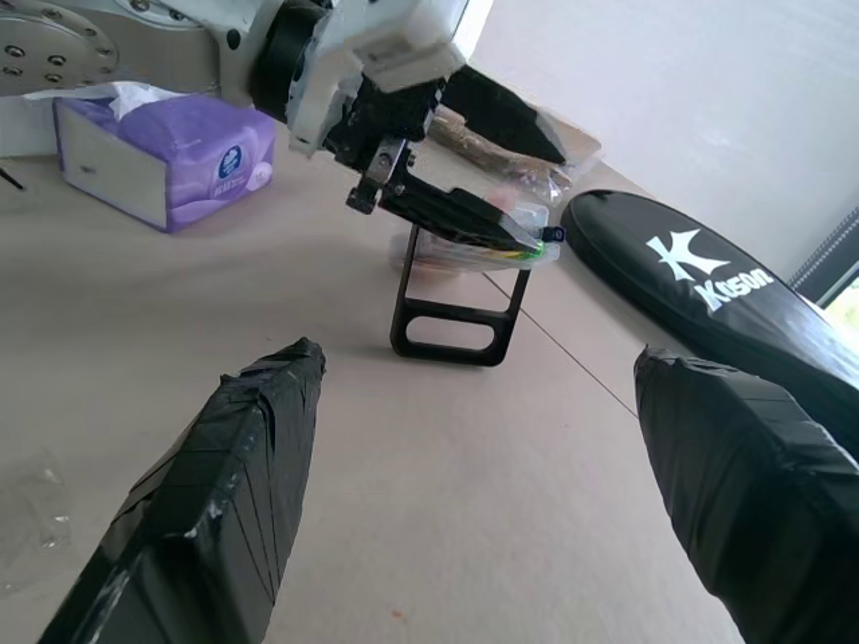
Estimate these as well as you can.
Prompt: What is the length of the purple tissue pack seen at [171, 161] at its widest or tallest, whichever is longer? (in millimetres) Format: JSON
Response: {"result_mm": 148}

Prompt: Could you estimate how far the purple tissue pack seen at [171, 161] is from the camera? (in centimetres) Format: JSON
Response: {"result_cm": 33.1}

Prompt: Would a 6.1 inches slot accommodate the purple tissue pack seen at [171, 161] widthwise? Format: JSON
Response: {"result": true}

